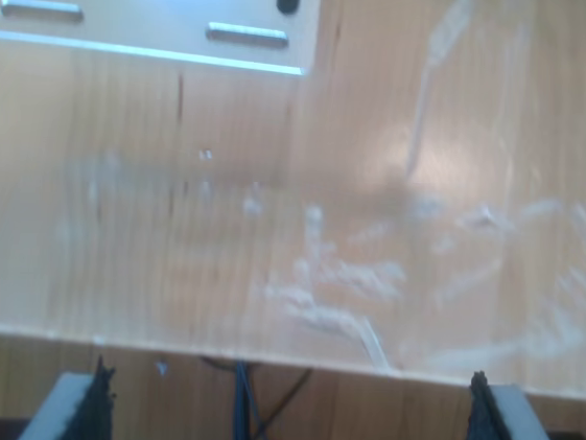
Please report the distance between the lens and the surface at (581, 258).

10.1in

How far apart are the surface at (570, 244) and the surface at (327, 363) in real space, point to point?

4.3in

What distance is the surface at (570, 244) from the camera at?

10.1in

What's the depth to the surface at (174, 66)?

9.8in

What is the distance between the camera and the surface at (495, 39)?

9.8in

